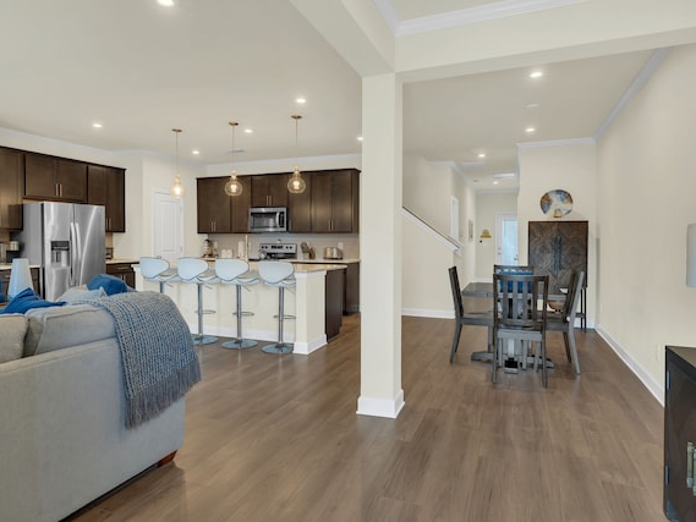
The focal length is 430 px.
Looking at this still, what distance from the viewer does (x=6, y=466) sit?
156 centimetres

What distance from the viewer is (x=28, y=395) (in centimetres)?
165

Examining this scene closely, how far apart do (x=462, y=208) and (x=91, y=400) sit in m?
9.00

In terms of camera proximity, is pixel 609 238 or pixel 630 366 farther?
pixel 609 238

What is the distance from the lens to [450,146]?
6719mm

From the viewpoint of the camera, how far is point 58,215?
5.94 metres

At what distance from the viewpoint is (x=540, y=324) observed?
3.74 m

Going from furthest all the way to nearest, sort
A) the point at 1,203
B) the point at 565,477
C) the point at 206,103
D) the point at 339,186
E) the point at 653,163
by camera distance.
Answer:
1. the point at 339,186
2. the point at 1,203
3. the point at 206,103
4. the point at 653,163
5. the point at 565,477

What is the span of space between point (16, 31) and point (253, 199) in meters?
5.03

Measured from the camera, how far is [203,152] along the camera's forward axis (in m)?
7.40

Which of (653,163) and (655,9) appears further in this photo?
(653,163)

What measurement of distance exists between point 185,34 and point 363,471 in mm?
3204

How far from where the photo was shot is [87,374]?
1.90 metres

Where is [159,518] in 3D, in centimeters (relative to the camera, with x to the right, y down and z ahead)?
(-84, 115, 189)

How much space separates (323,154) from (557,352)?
4930 millimetres

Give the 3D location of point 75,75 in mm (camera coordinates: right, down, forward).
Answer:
(-2511, -1710, 3918)

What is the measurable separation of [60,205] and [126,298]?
4787 millimetres

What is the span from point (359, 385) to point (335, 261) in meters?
3.73

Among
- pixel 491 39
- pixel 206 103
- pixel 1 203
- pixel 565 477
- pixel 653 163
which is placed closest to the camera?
pixel 565 477

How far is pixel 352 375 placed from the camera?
398 cm

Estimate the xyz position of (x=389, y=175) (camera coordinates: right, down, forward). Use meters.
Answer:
(0.29, -0.61, 3.03)

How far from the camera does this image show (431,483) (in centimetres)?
220

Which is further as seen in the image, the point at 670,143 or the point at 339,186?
the point at 339,186
